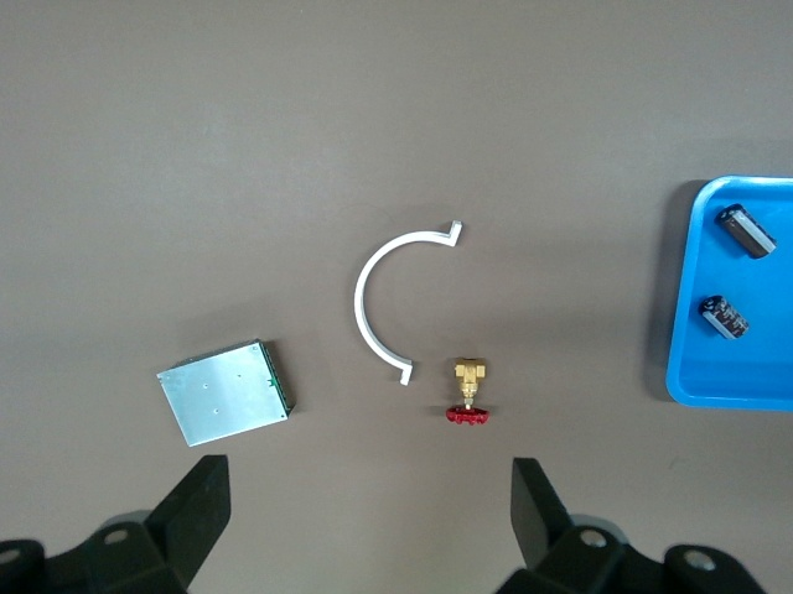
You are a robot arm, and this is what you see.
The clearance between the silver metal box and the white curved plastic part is 4.4 inches.
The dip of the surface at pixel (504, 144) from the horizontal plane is 0 deg.
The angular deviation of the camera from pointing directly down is 11 deg.
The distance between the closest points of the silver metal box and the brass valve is 7.8 inches.
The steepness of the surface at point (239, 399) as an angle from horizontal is 1 deg.
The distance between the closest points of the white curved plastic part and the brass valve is 2.1 inches.
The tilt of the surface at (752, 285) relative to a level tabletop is 1 deg.
